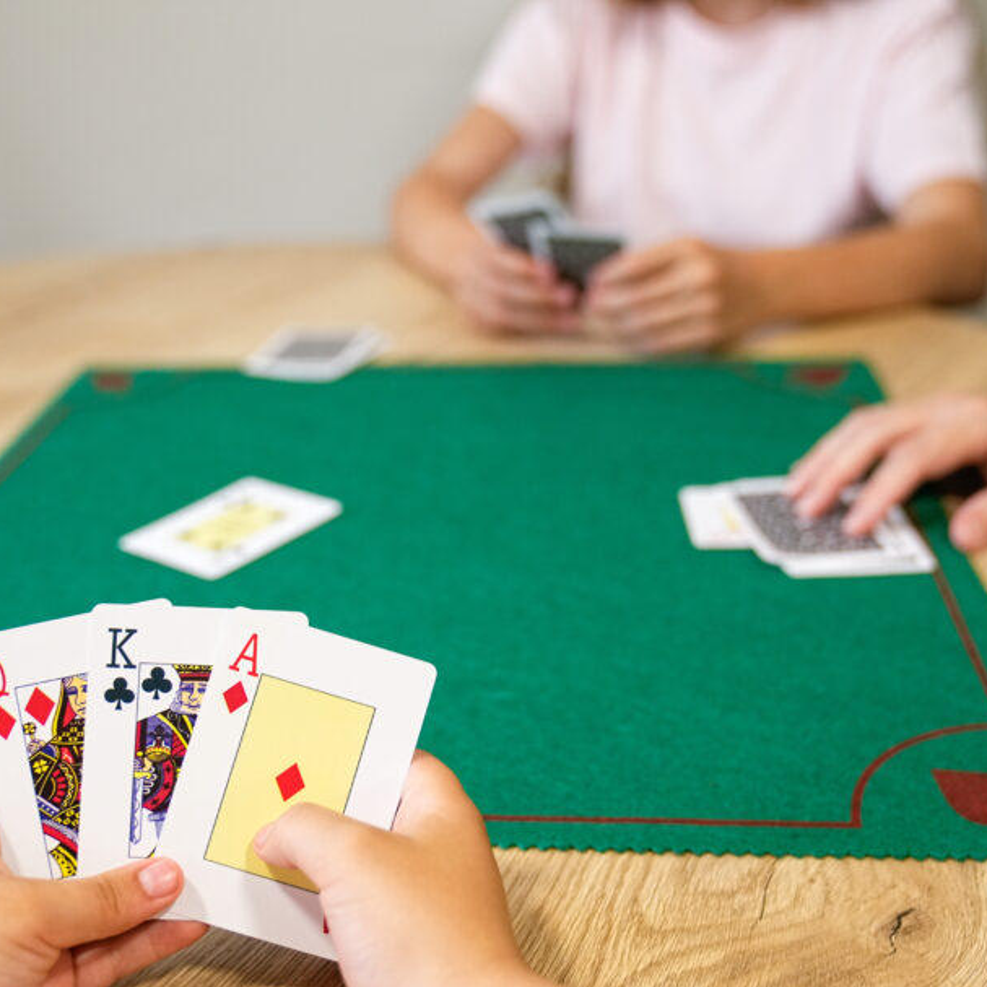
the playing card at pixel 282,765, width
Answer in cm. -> 6.7cm
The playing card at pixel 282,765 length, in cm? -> 9.8cm
